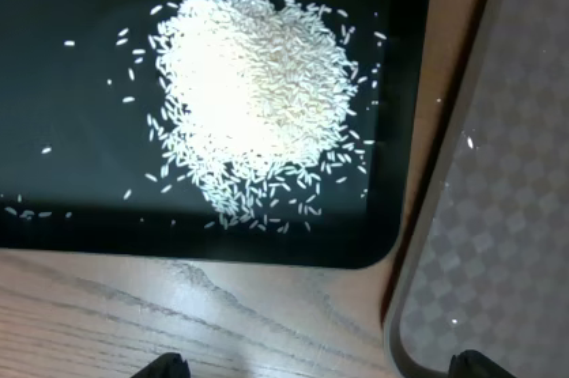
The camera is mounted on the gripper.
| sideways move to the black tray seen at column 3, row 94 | left 17 centimetres |
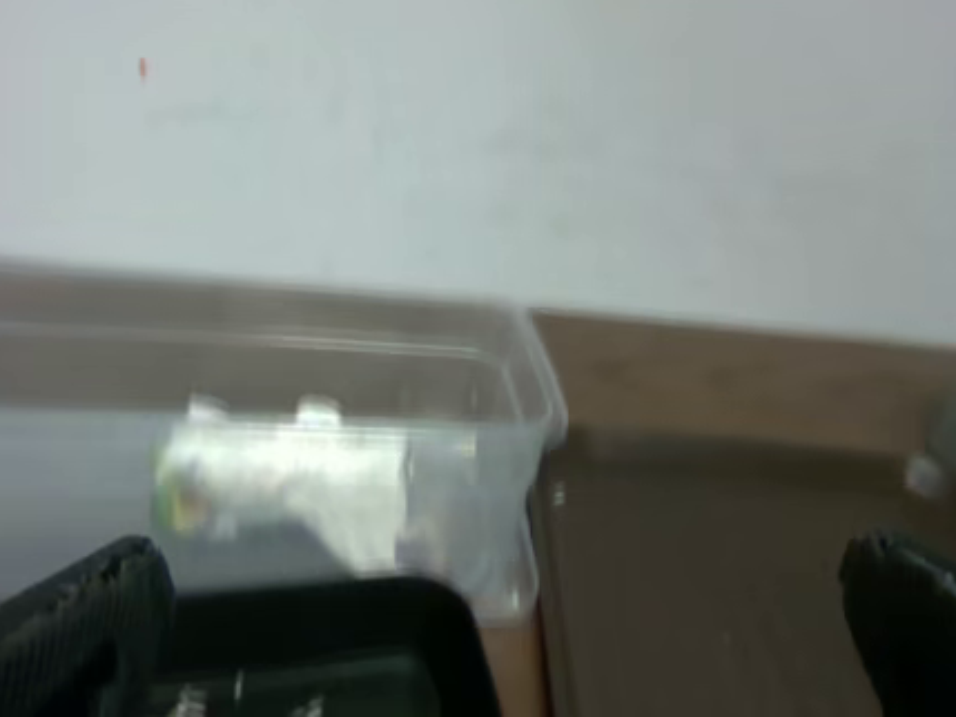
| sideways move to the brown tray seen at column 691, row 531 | right 11 centimetres |
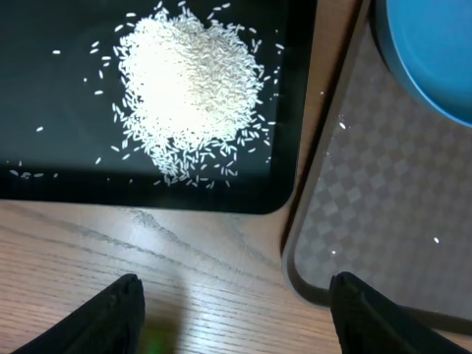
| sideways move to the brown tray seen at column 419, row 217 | right 17 centimetres |
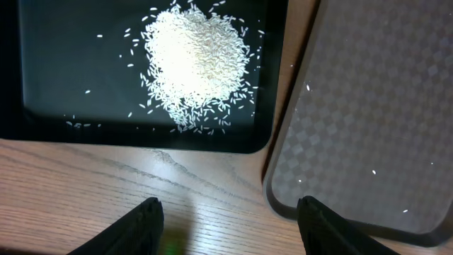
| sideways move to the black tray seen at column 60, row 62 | left 17 centimetres |
